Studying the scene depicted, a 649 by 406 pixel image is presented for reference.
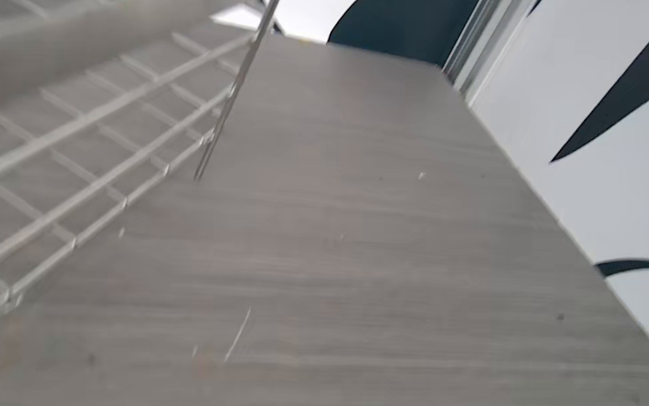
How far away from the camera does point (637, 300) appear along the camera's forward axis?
37.2 cm

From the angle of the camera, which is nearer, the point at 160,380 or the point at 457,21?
the point at 160,380

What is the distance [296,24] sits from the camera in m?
0.481

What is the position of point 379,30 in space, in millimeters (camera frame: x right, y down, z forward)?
(50, -167, 512)

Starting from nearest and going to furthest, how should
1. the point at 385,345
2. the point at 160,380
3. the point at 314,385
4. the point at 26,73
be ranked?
the point at 26,73
the point at 160,380
the point at 314,385
the point at 385,345

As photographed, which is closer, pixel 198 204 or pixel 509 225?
pixel 198 204

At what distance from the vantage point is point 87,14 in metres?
0.091

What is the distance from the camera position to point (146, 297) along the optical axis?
0.178m

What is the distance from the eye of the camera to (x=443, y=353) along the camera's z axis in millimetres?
221

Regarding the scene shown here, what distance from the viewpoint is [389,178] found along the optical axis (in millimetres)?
320

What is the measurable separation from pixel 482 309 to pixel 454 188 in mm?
105

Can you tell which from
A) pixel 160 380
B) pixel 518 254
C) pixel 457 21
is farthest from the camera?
pixel 457 21

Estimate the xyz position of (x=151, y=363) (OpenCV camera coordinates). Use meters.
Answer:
(-0.067, 0.058, 0.158)

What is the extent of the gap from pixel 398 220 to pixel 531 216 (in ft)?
0.365

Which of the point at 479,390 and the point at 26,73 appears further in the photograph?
the point at 479,390

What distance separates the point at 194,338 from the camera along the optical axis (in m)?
0.173

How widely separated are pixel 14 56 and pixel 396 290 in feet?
0.663

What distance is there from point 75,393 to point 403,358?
0.141 m

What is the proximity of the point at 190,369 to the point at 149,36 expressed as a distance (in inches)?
4.43

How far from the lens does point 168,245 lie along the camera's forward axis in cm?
20.4

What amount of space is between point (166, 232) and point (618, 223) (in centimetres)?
34.7

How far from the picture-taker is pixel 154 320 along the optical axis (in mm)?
171

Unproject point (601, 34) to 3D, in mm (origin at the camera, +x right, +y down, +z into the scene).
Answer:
(216, -124, 436)
